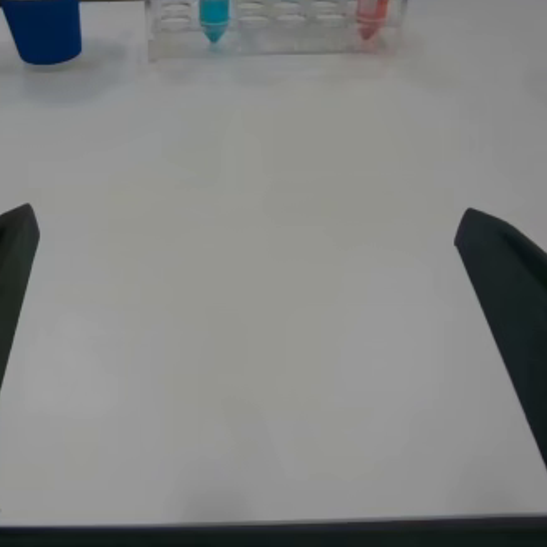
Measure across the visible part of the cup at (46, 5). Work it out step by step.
Physical size ~ 6.3 cm
Endpoints: (2, 8), (77, 4)
Size in pixels = sqrt((77 - 2)**2 + (8 - 4)**2) = 75 px
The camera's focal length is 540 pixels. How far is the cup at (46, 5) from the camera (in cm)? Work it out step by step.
Depth = focal length * physical size / size in pixels = 540 * 6.3 / 75 = 45.4 cm
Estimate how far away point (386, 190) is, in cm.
35.9
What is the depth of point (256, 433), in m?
0.238
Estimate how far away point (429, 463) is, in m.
0.226
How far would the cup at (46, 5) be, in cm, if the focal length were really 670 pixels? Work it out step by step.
Depth = focal length * physical size / size in pixels = 670 * 6.3 / 75 = 56.3 cm
